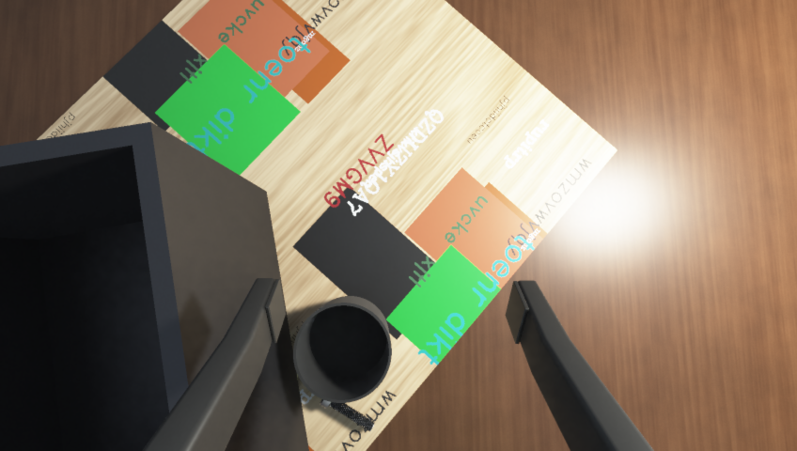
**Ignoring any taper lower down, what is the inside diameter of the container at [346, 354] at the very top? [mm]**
60 millimetres

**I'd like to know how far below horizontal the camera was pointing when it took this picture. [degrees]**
84 degrees

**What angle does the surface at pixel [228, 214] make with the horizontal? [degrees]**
90 degrees

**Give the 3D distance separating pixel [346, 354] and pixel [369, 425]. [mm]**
53 millimetres

